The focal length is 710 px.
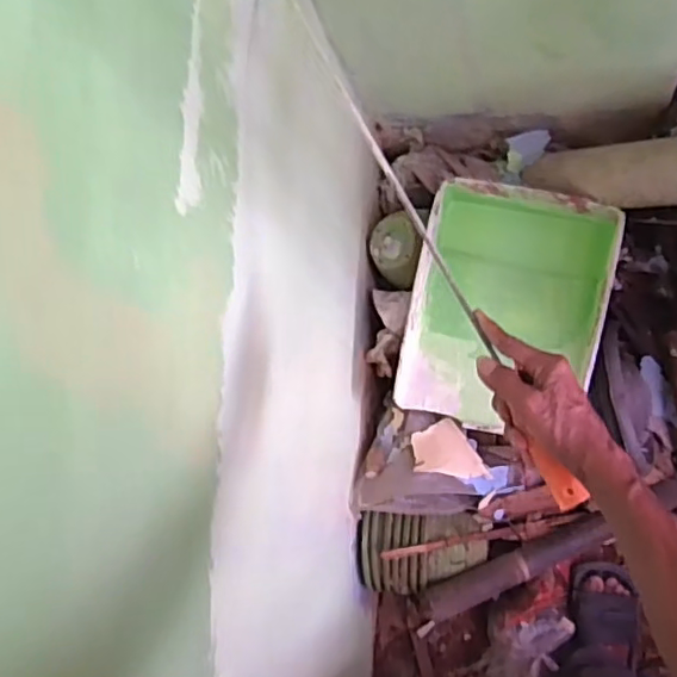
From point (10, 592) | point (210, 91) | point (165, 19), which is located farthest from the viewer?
point (210, 91)

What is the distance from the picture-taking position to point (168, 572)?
1.894ft

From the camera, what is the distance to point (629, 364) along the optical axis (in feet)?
3.549

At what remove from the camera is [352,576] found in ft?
3.557

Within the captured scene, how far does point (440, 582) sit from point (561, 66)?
0.779 metres

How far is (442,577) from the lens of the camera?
3.570ft

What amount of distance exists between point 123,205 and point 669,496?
3.126ft

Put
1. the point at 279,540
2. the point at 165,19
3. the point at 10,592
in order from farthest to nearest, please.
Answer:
the point at 279,540
the point at 165,19
the point at 10,592

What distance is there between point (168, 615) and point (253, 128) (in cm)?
46.4

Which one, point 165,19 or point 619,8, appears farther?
point 619,8

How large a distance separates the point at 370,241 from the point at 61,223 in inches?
28.67

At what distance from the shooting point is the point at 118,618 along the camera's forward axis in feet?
1.676

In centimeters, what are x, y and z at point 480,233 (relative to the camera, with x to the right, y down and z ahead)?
(22.8, -16.0, 112.4)

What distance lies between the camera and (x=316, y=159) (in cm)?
94.5

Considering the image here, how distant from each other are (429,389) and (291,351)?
0.296m

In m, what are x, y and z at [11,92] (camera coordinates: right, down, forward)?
(-0.170, -0.127, 0.450)

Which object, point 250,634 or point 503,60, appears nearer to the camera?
point 250,634

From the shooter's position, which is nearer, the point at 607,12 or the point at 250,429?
the point at 250,429

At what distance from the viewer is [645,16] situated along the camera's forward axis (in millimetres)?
854

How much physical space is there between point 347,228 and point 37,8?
2.057ft

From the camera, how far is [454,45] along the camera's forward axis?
1.003 m

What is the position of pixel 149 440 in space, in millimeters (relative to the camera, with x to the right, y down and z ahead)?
(-137, 80, 560)

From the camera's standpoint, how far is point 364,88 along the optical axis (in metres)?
1.108
